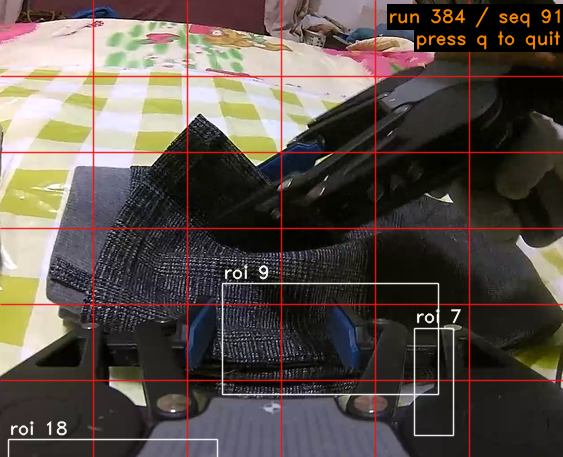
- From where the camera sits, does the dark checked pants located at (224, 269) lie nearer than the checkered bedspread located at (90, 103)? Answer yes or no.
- Yes
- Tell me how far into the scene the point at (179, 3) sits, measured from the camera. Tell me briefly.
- It's about 1630 mm away.
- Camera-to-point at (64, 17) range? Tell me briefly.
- Close to 1362 mm.
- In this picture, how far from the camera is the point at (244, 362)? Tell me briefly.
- It's 147 mm away.
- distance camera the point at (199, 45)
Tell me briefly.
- Depth: 729 mm.
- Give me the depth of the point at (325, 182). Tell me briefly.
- 125 mm or so.
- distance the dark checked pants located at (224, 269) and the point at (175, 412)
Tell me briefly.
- Just about 118 mm.
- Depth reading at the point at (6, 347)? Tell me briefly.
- Maybe 132 mm.
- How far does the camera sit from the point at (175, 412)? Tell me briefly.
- About 57 mm.
